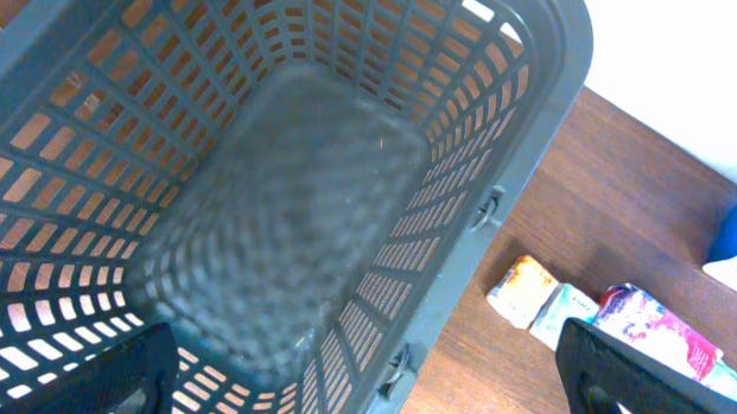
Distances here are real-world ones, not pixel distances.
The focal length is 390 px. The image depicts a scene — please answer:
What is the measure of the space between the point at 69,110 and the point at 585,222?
572 millimetres

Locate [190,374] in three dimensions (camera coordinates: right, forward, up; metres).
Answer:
(-0.181, 0.390, -0.170)

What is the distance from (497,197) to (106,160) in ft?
1.125

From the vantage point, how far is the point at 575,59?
0.784 ft

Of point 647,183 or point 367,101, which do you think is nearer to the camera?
point 367,101

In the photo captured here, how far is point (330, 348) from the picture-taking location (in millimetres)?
383

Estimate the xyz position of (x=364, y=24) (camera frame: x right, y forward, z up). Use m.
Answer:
(-0.003, 0.368, 0.175)

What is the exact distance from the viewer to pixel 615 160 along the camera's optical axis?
539 mm

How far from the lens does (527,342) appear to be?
1.588ft

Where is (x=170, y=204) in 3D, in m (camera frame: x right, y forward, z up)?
(-0.234, 0.454, 0.003)

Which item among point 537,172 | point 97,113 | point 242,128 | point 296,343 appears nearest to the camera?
point 97,113

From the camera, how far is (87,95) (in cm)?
27.8

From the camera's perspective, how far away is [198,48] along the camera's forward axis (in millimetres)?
339

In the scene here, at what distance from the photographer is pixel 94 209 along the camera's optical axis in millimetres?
370

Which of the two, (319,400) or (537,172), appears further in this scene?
(537,172)

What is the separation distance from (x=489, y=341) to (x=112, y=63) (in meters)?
0.480

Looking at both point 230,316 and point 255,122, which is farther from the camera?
point 255,122

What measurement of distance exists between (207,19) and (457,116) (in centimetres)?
24.8

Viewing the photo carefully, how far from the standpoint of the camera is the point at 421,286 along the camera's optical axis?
0.229m

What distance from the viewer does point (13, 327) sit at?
0.312 meters

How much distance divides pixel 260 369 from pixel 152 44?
1.125ft

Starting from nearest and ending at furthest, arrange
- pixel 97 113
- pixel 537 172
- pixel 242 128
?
pixel 97 113, pixel 242 128, pixel 537 172

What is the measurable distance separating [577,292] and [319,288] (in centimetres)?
31.4
